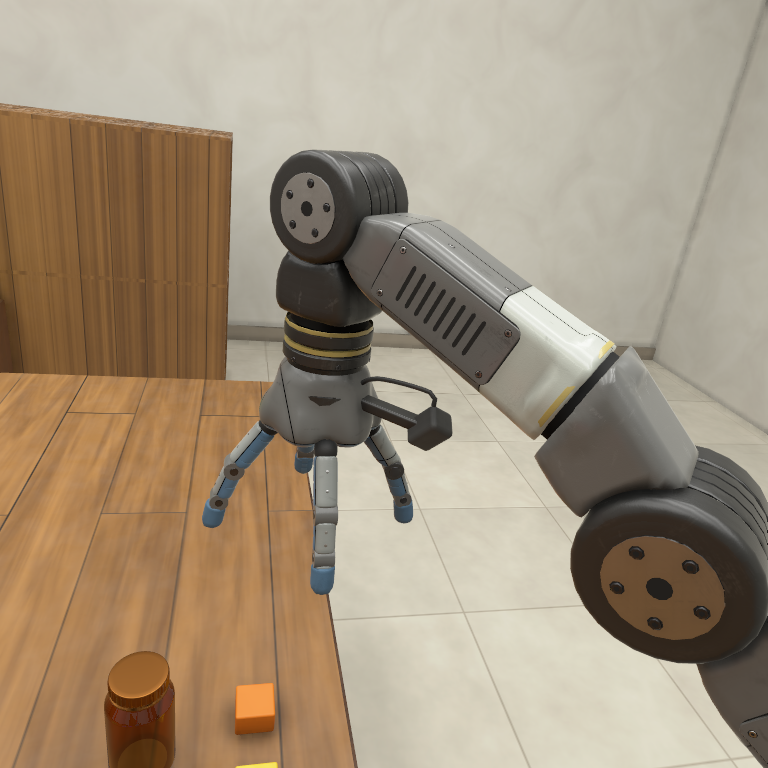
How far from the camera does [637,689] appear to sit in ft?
6.271

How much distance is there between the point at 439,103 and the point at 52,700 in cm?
388.0

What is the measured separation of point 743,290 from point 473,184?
194.8 centimetres

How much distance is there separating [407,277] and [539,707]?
1838 millimetres

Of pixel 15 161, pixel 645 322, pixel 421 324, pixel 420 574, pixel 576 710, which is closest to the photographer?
pixel 421 324

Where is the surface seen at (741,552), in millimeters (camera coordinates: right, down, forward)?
(158, 75, 271)

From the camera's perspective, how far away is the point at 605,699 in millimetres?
1861

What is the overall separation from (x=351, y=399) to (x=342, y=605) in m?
1.835

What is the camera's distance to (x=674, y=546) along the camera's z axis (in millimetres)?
284

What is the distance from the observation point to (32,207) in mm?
2648

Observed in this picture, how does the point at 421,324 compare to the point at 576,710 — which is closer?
the point at 421,324

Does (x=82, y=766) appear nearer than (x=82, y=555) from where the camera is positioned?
Yes

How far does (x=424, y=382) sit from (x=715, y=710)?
7.960ft

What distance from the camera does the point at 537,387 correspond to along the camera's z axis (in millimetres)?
314

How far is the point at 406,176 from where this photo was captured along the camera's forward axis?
4.015 meters

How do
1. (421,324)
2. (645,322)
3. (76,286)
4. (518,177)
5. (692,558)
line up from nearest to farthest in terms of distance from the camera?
(692,558) → (421,324) → (76,286) → (518,177) → (645,322)

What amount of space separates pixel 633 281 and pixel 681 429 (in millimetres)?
4767

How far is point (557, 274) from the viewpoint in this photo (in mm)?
4530

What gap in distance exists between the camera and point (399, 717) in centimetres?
171.5

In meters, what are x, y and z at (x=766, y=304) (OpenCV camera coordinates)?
(2.455, -0.510, 3.931)

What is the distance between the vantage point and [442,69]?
3.789 metres

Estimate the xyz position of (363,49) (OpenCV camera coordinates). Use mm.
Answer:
(-122, -1997, 3656)
